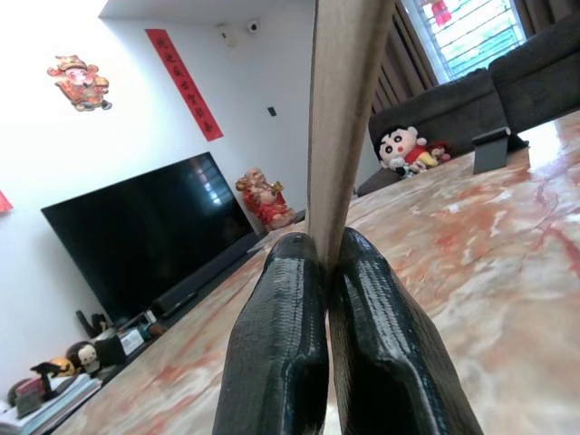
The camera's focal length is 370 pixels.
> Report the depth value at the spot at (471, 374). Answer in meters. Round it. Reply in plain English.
From the lens, the spot at (471, 374) is about 0.26m away.
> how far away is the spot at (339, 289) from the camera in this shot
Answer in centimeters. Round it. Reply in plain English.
The camera is separated from the spot at (339, 289) by 8cm.
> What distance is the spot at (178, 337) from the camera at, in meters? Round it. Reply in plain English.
Along the camera's viewing axis, the spot at (178, 337) is 0.69m out.
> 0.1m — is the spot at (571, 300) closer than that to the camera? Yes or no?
No
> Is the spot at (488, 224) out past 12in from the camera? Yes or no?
Yes
